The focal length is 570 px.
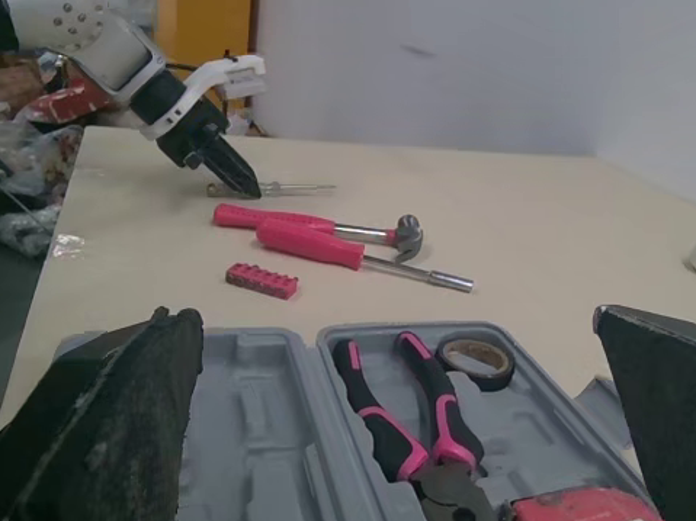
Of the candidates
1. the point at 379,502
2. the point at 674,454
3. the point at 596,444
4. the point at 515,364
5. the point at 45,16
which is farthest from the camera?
the point at 45,16

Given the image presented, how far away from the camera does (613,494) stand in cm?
22.5

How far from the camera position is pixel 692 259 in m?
0.533

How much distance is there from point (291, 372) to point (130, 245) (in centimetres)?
19.5

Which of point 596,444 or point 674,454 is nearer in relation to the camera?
point 674,454

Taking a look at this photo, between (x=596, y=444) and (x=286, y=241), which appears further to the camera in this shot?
(x=286, y=241)

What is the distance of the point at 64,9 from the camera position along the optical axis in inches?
15.69

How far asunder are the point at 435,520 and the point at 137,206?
0.363 metres

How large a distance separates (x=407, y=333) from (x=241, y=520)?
0.143m

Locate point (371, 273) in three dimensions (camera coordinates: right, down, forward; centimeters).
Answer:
(1.7, 1.0, 43.0)

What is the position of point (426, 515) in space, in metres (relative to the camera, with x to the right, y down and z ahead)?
(0.030, 0.097, 0.216)

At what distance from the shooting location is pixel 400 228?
0.473m

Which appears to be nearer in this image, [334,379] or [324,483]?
[324,483]

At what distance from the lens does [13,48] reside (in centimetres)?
39.3

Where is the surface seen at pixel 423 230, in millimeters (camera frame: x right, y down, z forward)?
(68, -28, 520)

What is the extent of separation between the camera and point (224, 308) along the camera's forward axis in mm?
361

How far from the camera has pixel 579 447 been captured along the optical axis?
0.263m

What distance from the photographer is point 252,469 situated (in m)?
0.228

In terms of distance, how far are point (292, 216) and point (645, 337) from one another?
1.308 ft

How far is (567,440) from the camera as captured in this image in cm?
26.9

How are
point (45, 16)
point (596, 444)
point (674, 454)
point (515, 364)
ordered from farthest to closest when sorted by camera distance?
point (45, 16), point (515, 364), point (596, 444), point (674, 454)

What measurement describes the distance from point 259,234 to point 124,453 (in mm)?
372

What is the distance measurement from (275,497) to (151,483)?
6.05 inches
